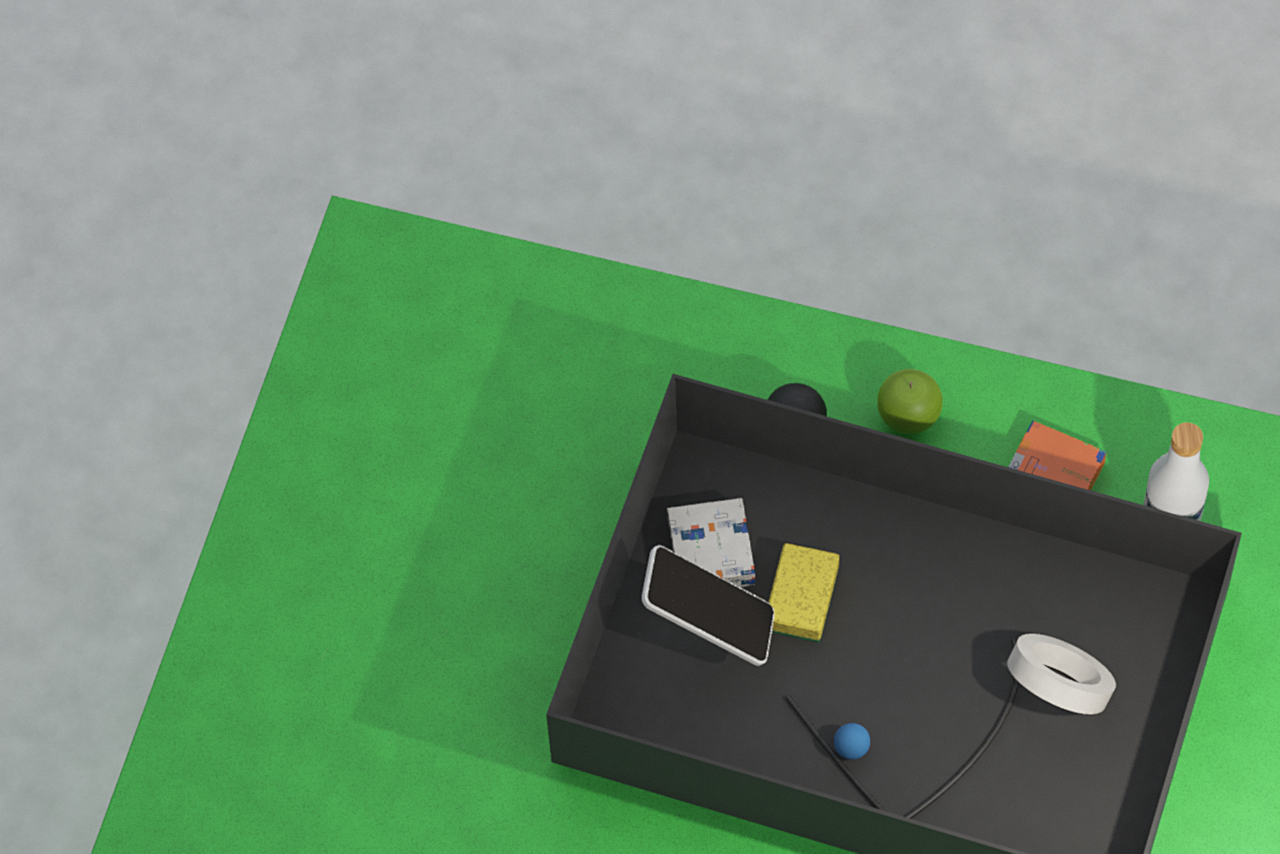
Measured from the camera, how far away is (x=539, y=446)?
4.305m

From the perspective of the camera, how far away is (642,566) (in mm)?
4234

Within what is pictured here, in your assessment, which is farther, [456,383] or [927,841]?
[456,383]

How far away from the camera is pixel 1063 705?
406.9cm

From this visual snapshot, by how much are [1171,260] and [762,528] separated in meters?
1.040

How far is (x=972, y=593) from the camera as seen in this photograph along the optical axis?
4.211 meters

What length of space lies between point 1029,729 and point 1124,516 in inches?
9.28

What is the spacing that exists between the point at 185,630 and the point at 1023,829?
88.0 centimetres

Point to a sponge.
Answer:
(803, 591)

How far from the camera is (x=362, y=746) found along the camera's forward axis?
4.152 meters

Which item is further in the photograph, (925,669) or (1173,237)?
(1173,237)

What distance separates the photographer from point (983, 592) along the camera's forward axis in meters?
4.211

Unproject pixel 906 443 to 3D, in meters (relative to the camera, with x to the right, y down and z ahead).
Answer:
(0.271, 0.017, 4.164)

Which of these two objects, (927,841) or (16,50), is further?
(16,50)

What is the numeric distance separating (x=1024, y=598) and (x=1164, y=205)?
3.465 feet

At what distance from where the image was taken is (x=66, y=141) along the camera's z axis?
17.085 ft

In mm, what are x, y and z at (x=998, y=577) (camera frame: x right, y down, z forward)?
(369, 155, 4218)

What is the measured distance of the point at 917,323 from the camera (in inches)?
199.03
